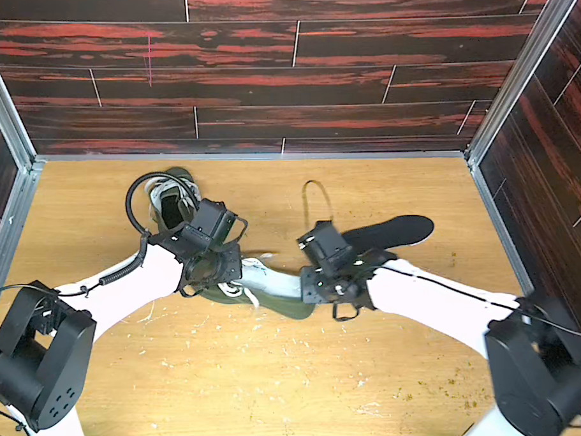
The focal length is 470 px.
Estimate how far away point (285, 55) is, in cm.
101.1
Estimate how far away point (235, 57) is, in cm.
100.9
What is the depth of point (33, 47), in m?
1.00
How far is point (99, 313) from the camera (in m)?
0.50
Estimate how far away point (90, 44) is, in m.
0.99
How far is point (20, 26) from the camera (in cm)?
96.9
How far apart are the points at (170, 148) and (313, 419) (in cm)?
74.1
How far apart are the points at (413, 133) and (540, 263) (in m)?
0.41
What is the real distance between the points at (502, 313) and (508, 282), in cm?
60.5
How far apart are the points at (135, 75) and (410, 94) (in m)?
0.64
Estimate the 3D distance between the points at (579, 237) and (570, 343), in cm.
53.4
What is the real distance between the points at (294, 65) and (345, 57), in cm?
11.4
